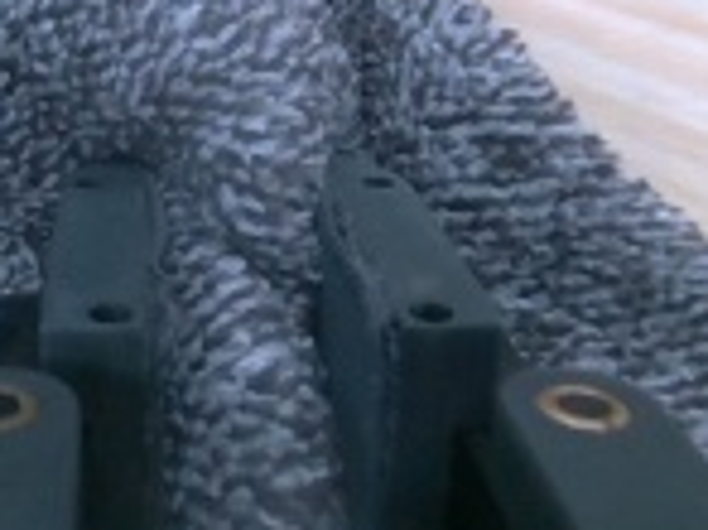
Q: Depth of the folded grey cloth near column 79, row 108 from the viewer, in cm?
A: 8.7 centimetres
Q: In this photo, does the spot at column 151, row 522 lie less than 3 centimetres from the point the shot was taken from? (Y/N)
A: N
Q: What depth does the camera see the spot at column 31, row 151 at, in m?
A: 0.088 metres
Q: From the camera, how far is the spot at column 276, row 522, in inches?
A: 3.2 inches
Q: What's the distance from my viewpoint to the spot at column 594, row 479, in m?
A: 0.065 metres
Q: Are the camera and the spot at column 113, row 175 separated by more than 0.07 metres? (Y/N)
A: Y
